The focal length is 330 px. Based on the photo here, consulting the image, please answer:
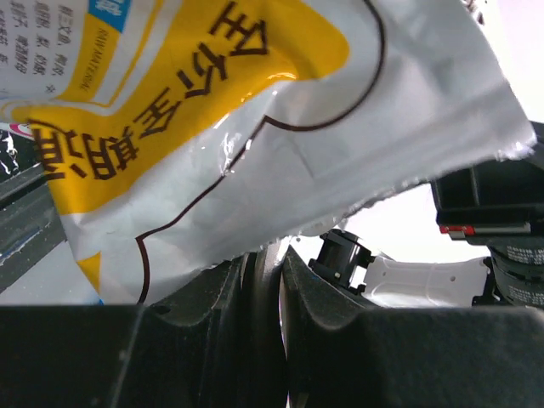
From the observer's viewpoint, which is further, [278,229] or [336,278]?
[336,278]

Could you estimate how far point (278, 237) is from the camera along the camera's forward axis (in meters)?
0.104

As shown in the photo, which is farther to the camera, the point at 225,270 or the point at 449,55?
the point at 225,270

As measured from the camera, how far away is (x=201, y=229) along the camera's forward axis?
107 millimetres

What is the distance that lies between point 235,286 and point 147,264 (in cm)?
3.5

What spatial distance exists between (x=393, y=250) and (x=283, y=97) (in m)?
0.787

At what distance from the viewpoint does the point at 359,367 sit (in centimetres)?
3.5

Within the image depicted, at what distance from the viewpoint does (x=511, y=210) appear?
19.9cm

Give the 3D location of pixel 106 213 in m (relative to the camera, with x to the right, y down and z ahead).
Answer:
(-0.052, 0.002, 0.108)

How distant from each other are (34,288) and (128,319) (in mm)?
528

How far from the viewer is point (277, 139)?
9.2cm

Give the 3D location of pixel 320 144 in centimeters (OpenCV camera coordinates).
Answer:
(1.5, -1.7, 8.9)

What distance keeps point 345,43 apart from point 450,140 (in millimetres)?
36

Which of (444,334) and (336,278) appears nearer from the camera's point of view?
(444,334)

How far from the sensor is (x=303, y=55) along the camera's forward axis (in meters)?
0.086

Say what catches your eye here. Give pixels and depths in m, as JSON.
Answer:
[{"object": "pouch", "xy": [256, 111], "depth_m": 0.091}, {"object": "thin handle", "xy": [269, 281], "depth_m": 0.103}]

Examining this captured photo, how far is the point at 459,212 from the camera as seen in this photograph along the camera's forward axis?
0.217m

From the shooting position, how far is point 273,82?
0.292ft
